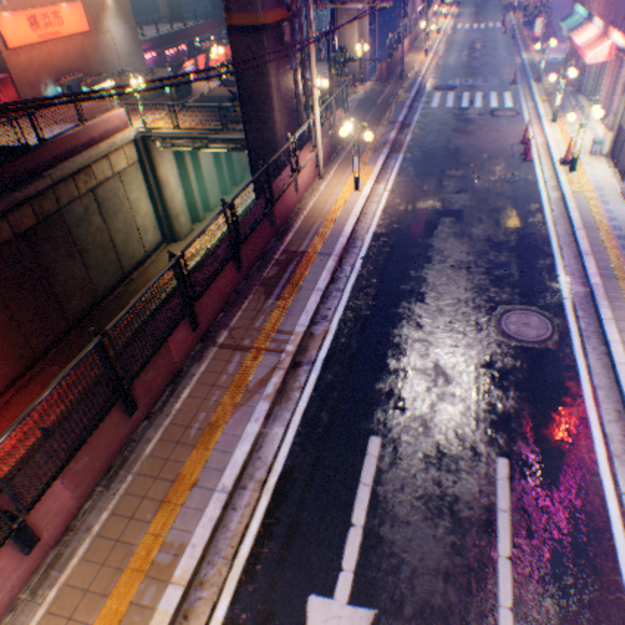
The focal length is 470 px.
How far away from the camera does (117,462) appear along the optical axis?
8.03 m

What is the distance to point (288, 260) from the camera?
12.8 metres

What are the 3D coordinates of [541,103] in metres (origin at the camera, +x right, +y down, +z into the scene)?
(11.42, -10.35, 22.74)

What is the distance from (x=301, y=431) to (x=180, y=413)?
7.41 ft

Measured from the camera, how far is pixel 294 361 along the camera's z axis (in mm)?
9886

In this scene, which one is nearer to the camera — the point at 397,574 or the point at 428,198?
the point at 397,574

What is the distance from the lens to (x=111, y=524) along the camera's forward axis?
7213 millimetres

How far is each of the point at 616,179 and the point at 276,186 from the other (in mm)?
11287

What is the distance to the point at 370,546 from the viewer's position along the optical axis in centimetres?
675

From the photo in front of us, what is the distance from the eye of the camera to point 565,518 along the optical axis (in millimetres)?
6756

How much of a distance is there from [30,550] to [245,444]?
320 cm

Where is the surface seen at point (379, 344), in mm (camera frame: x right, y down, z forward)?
(1475, 683, 10134)

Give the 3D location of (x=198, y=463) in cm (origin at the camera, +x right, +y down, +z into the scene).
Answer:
(-186, 248, 789)

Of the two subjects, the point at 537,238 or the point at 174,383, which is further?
the point at 537,238

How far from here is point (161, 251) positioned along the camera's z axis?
26432 mm

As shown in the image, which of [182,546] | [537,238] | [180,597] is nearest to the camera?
[180,597]

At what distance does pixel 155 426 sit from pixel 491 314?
7.44 m

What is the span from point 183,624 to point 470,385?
19.9ft

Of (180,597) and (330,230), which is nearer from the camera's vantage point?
(180,597)

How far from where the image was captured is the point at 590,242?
40.2 ft

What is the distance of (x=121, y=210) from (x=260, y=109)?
977 cm

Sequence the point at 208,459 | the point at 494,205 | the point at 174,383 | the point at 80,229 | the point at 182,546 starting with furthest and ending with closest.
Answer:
1. the point at 80,229
2. the point at 494,205
3. the point at 174,383
4. the point at 208,459
5. the point at 182,546

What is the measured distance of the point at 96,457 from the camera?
7.63m
